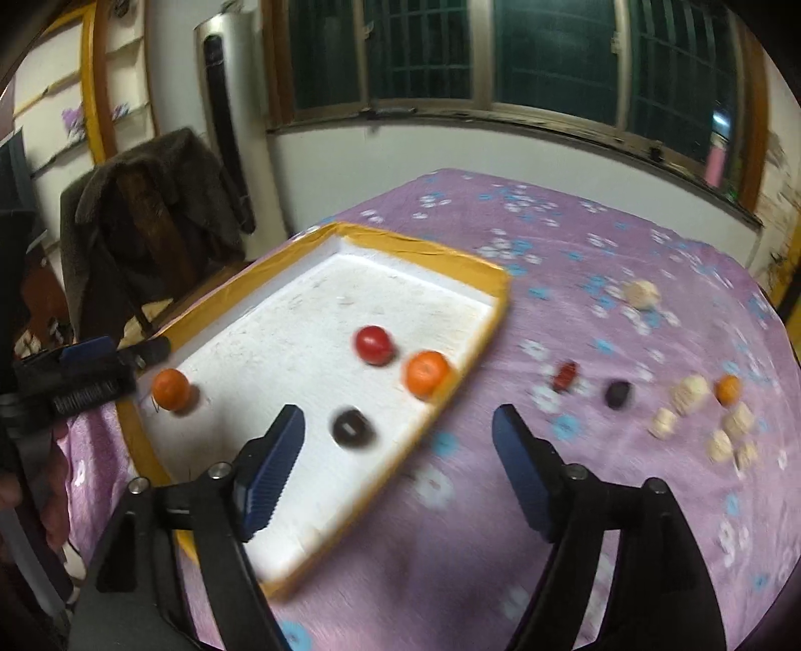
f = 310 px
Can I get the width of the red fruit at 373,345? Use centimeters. roughly 2.8 centimeters
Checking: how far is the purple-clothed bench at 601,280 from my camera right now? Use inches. Roughly 12.3 inches.
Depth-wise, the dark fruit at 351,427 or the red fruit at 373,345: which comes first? The dark fruit is the nearer one.
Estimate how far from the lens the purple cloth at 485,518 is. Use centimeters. It's about 14.7 centimeters away.
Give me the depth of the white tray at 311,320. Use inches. About 10.9 inches from the camera.
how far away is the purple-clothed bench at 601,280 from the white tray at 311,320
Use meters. I'd say 0.333 meters.
